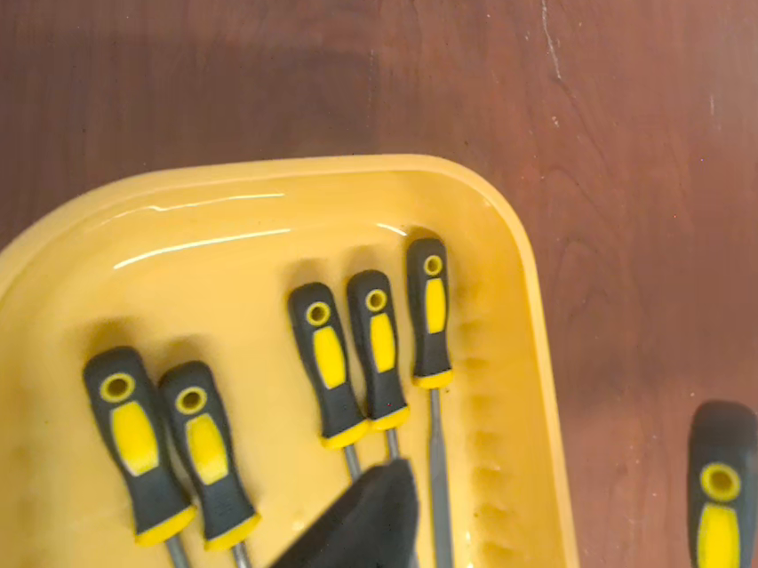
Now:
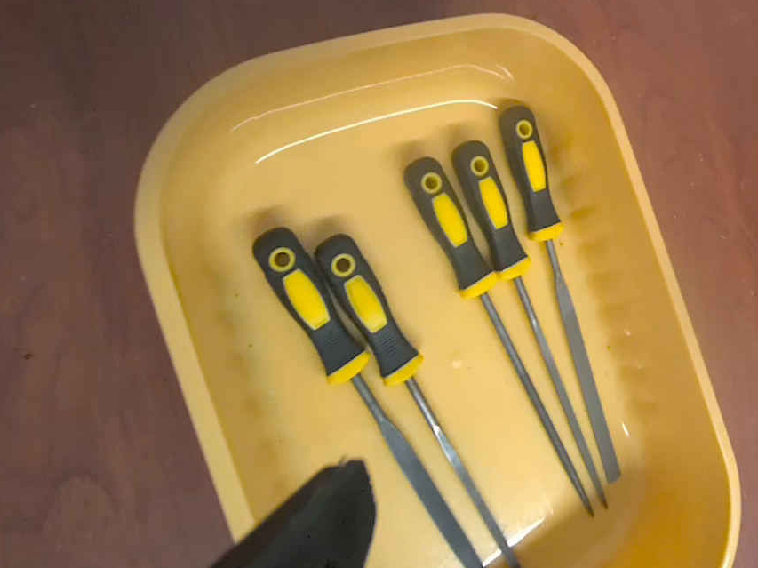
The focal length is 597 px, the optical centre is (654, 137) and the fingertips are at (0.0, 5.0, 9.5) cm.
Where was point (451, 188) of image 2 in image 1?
[338, 321]
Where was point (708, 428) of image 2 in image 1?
out of view
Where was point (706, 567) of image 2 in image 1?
out of view
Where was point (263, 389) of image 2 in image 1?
[48, 545]
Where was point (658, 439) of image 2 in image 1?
out of view
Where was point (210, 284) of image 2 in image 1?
[17, 409]
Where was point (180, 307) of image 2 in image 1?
out of view
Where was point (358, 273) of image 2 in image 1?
[207, 411]
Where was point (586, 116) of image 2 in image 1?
[500, 264]
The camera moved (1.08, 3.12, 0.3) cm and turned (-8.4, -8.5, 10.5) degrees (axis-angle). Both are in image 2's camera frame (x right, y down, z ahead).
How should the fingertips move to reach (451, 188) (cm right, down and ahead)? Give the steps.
Same point in image 1: (338, 321)
Lens distortion: small, but non-square pixels can throw off triangulation
Depth ≈ 26.8 cm
Right of the camera ≈ -9.1 cm
Down from the camera ≈ 2.1 cm
From the fingertips = (right, down, depth) − fingertips = (-9.1, 2.1, 26.8) − (0.0, 5.0, 9.5) = (-9.1, -2.9, 17.3) cm
Between the fingers? no
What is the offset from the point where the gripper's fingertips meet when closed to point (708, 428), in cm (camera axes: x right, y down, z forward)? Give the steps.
Same point in image 1: out of view, so can't triangulate
Depth ≈ 26.2 cm
Right of the camera ≈ 2.4 cm
Down from the camera ≈ 11.9 cm
From the fingertips = (right, down, depth) − fingertips = (2.4, 11.9, 26.2) − (0.0, 5.0, 9.5) = (2.4, 6.9, 16.7) cm
Between the fingers? no
